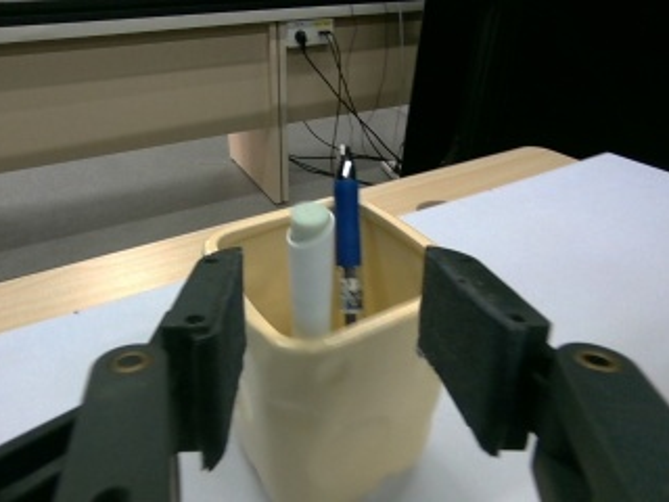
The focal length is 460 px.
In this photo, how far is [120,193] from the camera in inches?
77.65

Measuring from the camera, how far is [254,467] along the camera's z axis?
0.719 ft

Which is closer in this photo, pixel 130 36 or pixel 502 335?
pixel 502 335

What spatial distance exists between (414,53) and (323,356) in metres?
1.875

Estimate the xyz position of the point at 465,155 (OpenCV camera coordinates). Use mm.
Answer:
(408, -300, 1471)

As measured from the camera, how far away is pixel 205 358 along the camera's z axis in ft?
0.233

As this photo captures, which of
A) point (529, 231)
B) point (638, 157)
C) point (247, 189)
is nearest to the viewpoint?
point (529, 231)

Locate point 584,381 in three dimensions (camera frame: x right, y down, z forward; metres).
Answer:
(0.034, 0.018, 0.064)

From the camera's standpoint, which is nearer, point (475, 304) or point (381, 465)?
point (475, 304)

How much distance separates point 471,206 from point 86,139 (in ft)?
4.423

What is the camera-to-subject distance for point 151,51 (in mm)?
1352

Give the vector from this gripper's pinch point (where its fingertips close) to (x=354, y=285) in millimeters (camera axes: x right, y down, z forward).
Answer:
(9, 8, 90)

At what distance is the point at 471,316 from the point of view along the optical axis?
8.3 centimetres

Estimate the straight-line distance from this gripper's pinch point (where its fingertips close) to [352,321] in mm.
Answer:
96

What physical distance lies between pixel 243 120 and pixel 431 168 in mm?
688

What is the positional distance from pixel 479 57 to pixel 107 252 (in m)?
1.382

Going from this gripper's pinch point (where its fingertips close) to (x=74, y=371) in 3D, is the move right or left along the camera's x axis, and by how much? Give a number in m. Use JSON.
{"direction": "left", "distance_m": 0.158}

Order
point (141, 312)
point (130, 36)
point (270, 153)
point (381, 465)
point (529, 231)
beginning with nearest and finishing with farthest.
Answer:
point (381, 465) → point (141, 312) → point (529, 231) → point (130, 36) → point (270, 153)

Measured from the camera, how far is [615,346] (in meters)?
0.303

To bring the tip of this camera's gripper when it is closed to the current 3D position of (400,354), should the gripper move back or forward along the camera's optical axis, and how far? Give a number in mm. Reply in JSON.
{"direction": "forward", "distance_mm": 43}

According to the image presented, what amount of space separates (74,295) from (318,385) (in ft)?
0.959

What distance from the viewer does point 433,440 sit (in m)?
0.239

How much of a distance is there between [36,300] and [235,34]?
52.56 inches

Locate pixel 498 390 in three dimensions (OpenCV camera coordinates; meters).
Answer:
(0.027, 0.023, 0.077)

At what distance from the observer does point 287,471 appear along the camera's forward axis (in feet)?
0.572

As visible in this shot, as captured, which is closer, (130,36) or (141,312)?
(141,312)

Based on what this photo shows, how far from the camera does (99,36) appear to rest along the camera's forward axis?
1.265 metres
